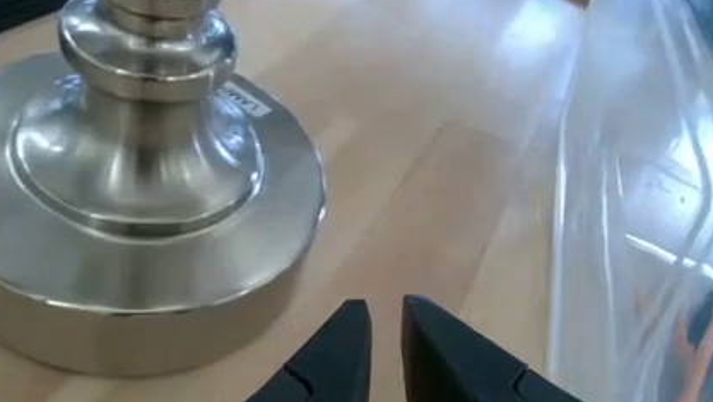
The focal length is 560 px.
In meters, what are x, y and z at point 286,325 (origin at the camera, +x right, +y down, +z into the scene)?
(-0.024, 0.042, 0.181)

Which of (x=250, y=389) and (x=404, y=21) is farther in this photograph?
(x=404, y=21)

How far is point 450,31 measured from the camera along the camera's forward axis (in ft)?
1.29

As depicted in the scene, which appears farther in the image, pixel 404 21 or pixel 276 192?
pixel 404 21

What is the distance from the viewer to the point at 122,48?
0.13 meters

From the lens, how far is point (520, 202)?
275 millimetres

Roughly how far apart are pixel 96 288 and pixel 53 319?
0.046 ft

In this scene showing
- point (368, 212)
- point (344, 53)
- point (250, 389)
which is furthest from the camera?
point (344, 53)

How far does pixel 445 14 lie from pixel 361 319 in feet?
1.19

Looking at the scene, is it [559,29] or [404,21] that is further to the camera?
[559,29]

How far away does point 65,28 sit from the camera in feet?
0.45

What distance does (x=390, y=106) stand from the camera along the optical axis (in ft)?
0.98

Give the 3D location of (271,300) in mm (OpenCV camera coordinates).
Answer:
(-27, 31, 169)

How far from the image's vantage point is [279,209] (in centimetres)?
17.3

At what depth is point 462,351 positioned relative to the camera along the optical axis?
0.260 ft

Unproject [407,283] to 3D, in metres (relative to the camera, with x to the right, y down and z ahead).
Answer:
(0.019, 0.031, 0.212)

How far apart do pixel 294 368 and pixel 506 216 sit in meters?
0.21

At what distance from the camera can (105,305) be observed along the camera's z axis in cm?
13.6

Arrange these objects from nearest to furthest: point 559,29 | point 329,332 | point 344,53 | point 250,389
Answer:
point 329,332
point 250,389
point 344,53
point 559,29

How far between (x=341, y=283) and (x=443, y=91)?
169 mm

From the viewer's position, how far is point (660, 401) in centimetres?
22.2

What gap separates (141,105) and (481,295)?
0.14 meters

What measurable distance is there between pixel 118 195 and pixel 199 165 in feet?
0.08
